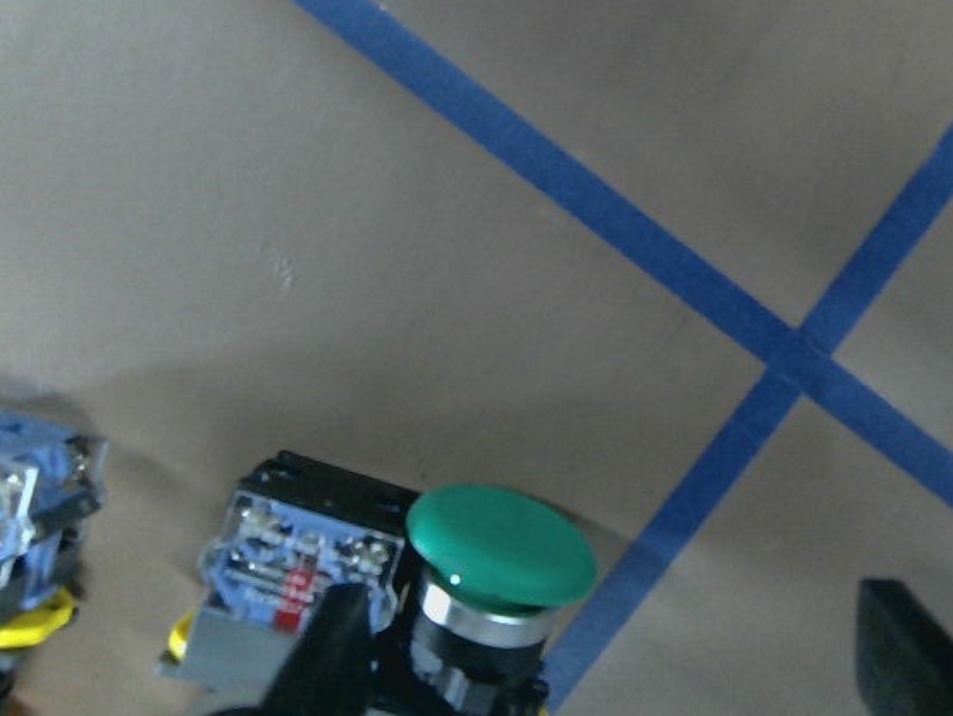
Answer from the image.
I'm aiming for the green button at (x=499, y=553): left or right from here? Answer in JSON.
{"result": "left"}
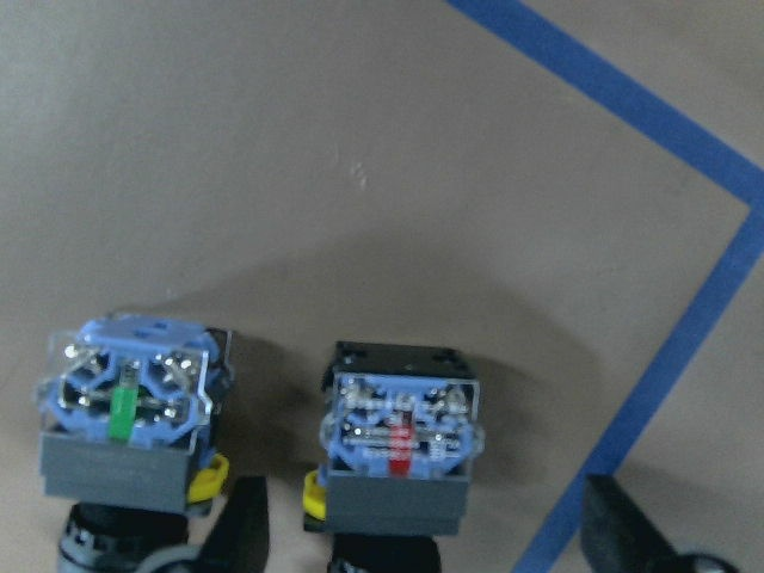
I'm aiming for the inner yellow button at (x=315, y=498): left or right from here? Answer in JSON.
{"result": "left"}
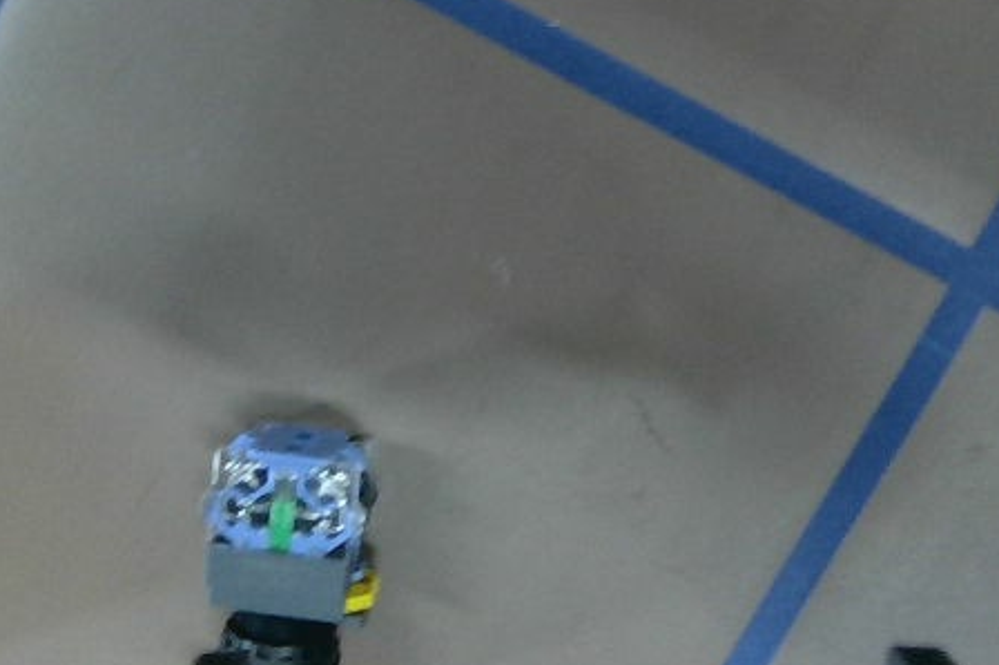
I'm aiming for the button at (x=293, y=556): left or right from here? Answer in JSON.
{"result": "left"}
